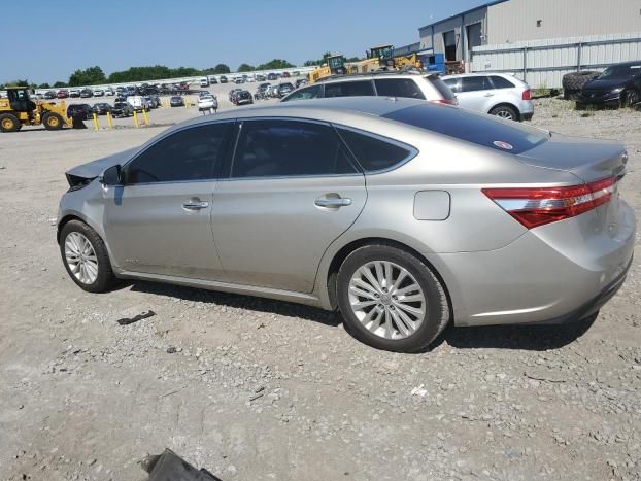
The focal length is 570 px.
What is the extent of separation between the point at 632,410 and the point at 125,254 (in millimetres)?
3839

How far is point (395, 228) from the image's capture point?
3327mm

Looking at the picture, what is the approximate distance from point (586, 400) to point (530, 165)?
130cm

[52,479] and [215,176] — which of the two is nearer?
[52,479]

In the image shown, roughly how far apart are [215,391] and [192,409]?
199 millimetres

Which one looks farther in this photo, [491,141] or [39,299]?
[39,299]

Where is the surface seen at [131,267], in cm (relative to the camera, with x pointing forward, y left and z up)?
(484, 160, -23)

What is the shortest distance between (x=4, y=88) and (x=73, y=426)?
34673 mm

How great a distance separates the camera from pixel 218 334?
13.8 feet

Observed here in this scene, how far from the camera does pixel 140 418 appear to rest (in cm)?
324

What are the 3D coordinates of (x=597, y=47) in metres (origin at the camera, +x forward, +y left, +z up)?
(27.76, -13.50, 9.41)

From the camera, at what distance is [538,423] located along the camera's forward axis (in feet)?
9.45

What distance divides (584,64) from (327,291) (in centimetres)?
2891

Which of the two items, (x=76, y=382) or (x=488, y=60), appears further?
(x=488, y=60)

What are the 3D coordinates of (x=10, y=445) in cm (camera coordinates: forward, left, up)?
(311, 169, -112)

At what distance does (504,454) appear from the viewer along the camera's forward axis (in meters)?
2.69

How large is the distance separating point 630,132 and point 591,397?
11.7m

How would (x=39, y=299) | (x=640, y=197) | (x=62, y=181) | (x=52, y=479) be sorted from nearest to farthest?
(x=52, y=479) < (x=39, y=299) < (x=640, y=197) < (x=62, y=181)

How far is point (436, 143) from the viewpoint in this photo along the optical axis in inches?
133

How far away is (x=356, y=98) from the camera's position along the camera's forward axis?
4.35m

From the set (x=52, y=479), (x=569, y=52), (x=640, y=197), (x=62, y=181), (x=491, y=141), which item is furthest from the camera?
(x=569, y=52)

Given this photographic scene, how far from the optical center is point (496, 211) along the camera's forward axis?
3104mm

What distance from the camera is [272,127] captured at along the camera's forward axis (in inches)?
157
